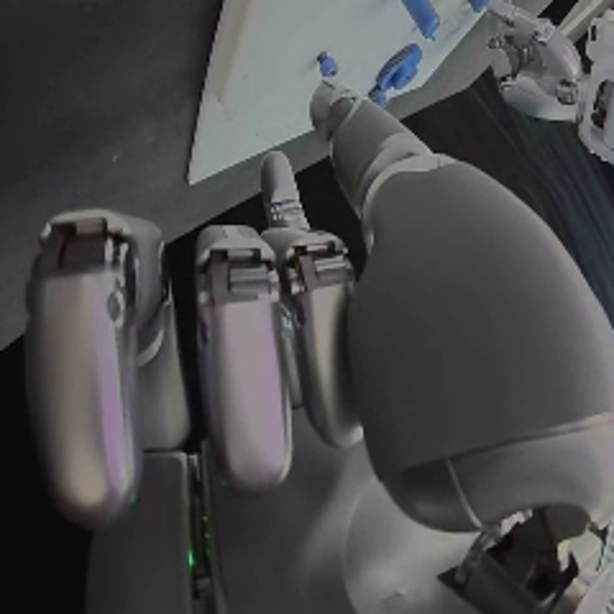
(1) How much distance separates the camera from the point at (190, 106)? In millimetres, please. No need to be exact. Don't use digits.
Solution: two hundred sixteen millimetres
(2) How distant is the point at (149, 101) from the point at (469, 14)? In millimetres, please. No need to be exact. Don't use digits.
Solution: three hundred sixty-seven millimetres
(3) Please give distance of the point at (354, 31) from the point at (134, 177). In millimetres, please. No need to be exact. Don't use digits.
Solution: one hundred ninety millimetres
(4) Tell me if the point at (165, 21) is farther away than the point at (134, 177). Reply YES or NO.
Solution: NO
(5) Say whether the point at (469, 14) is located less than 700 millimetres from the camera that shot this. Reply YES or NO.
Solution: YES
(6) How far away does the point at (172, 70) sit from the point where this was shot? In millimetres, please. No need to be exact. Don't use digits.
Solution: one hundred seventy-seven millimetres
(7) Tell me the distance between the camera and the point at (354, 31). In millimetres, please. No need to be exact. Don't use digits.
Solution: two hundred eleven millimetres
